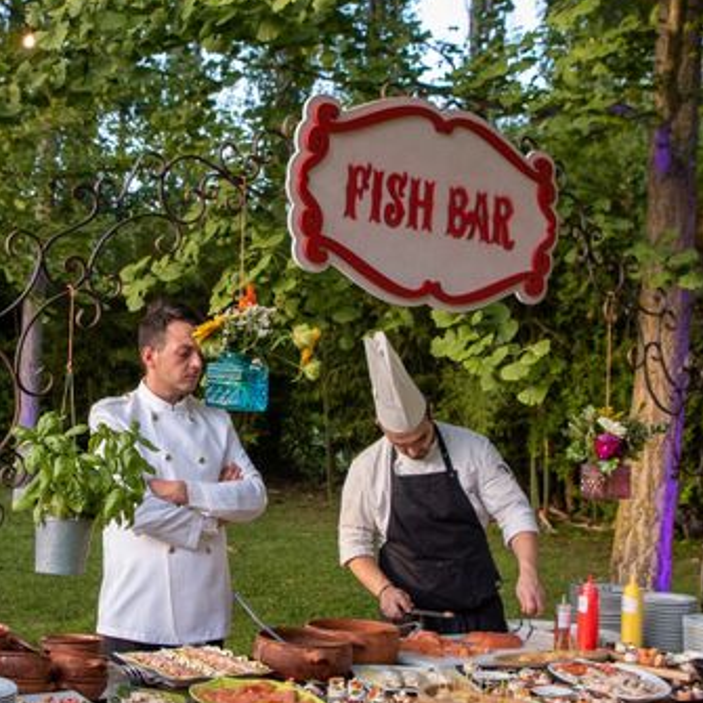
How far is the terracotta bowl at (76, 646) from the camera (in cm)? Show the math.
Endpoints: (41, 642), (103, 645)
Physical span ≈ 14.6 cm
Apparent span = √((103 - 41)² + (645 - 642)²) = 62 px
Focal length ≈ 1170 px
Distance from the camera = focal length × physical span / apparent span = 1170 × 14.6 / 62 = 275.5 cm
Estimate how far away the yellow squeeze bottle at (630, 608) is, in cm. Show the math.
Endpoints: (631, 577), (631, 649)
Physical span ≈ 22.1 cm
Apparent span = 649 - 577 = 72 px
Distance from the camera = focal length × physical span / apparent span = 1170 × 22.1 / 72 = 359.1 cm
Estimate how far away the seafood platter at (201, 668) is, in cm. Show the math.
Endpoints: (112, 655), (271, 671)
Physical span ≈ 39.4 cm
Apparent span = √((271 - 112)² + (671 - 655)²) = 160 px
Distance from the camera = focal length × physical span / apparent span = 1170 × 39.4 / 160 = 288.1 cm
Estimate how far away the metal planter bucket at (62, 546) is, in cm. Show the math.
Endpoints: (62, 518), (62, 576)
Physical span ≈ 13.1 cm
Apparent span = 576 - 518 = 58 px
Distance from the camera = focal length × physical span / apparent span = 1170 × 13.1 / 58 = 264.3 cm
